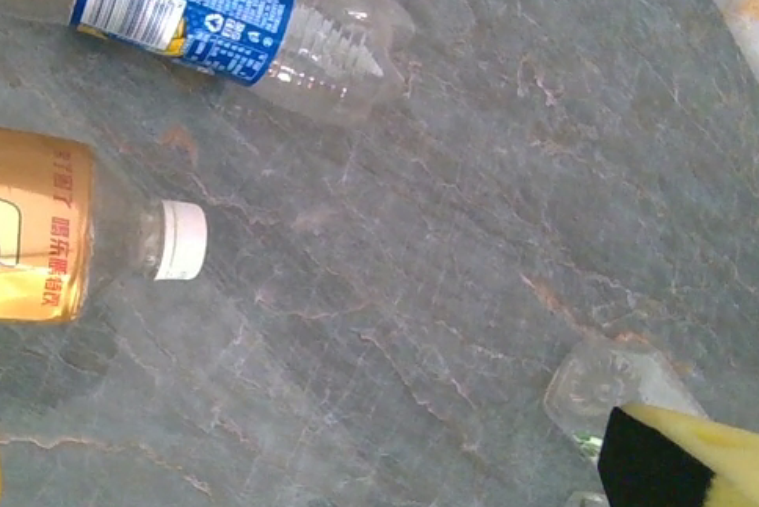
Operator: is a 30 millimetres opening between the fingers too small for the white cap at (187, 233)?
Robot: Nope
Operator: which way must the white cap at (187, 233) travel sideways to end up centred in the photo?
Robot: Right
